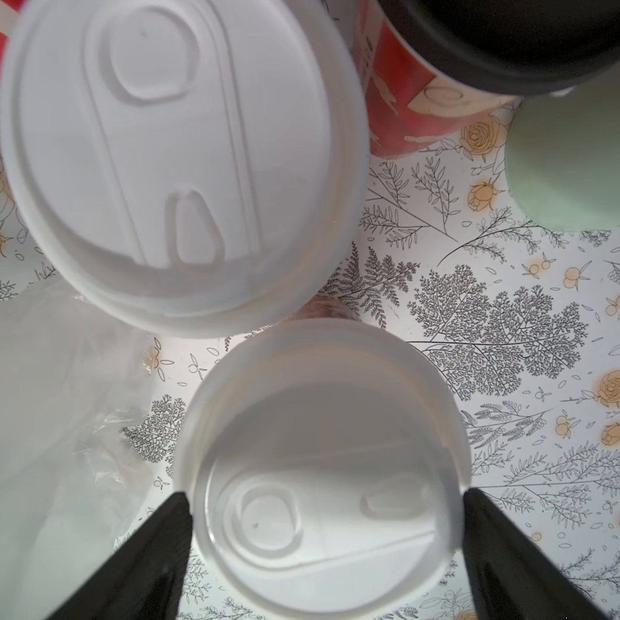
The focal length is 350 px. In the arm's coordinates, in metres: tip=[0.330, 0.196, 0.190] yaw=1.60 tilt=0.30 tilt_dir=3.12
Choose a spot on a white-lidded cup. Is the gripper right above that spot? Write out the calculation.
White-lidded cup: pixel (183, 119)
Going straight down, the gripper lands at: (323, 510)
Error right in the picture ≈ -0.030 m
Error up in the picture ≈ 0.092 m
Picture right, in the arm's axes = (cos(yaw), sin(yaw)) = (cos(1.60), sin(1.60)) = (-0.029, 1.000)
Picture up, in the arm's axes = (-sin(yaw), cos(yaw)) = (-1.000, -0.029)
Move = error right × picture right + error up × picture up = -0.030 × (-0.029, 1.000) + 0.092 × (-1.000, -0.029) = (-0.091, -0.033) m
Target = tip + move = (0.330, 0.196) + (-0.091, -0.033) = (0.239, 0.163) m
Length of the move = √((-0.091)² + (-0.033)²) = 0.097 m
Lined up (within 0.02 m)? 0.097 ≥ 0.02, so no
